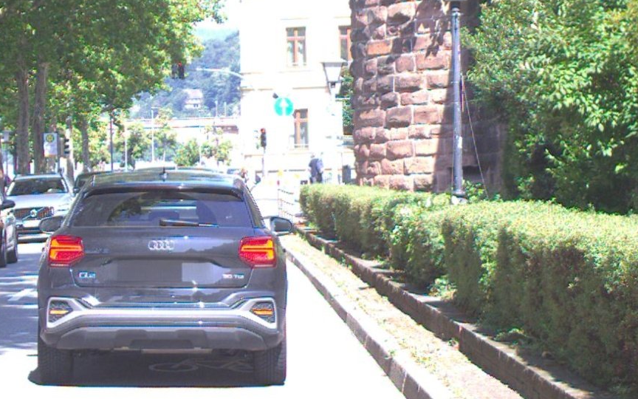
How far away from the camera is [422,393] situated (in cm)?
1743

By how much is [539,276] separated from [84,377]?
3.25 metres

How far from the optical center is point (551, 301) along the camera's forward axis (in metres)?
16.1

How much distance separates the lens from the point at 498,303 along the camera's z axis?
62.8 ft

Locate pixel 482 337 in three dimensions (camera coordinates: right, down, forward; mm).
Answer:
(1210, 1011, 18778)

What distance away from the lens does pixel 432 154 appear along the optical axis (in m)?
63.7

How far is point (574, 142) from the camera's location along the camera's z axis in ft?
148

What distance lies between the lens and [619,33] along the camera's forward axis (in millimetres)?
37081

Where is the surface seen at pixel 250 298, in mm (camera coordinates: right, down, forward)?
(-464, 668, 17160)

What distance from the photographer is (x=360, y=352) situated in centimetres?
2086

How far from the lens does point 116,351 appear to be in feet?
58.6

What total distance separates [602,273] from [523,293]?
350 centimetres

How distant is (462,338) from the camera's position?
20.1 metres

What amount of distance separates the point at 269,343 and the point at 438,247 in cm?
728

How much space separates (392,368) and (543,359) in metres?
4.31

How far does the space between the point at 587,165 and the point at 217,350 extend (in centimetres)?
2406

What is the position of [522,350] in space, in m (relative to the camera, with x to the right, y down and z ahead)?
(1.30, 0.96, 16.21)

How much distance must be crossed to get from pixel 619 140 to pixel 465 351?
18702 mm
